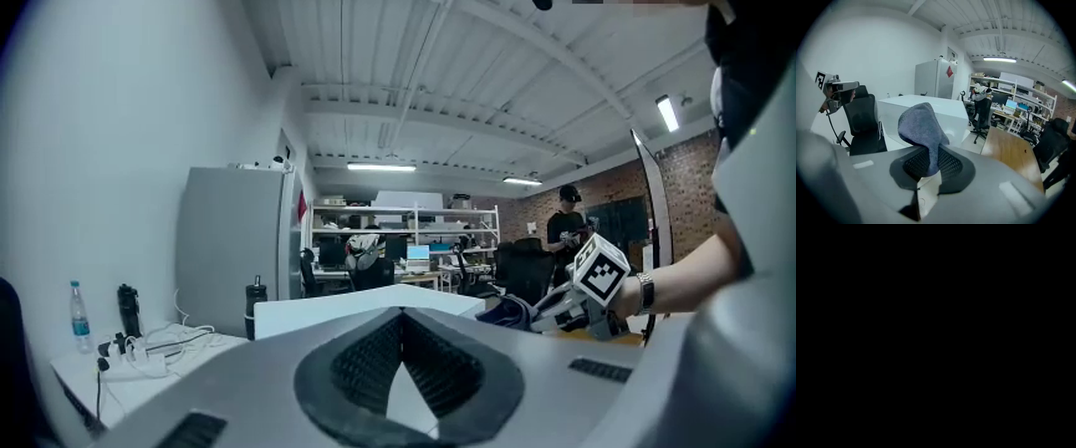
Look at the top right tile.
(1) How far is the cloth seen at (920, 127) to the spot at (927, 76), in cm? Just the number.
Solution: 102.1
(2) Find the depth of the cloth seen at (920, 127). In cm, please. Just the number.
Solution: 9.4
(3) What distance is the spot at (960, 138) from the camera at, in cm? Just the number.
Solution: 20.4
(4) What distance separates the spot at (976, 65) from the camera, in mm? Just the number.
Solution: 2698
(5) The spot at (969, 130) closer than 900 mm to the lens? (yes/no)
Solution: no
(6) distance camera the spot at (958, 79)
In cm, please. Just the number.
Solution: 184.2
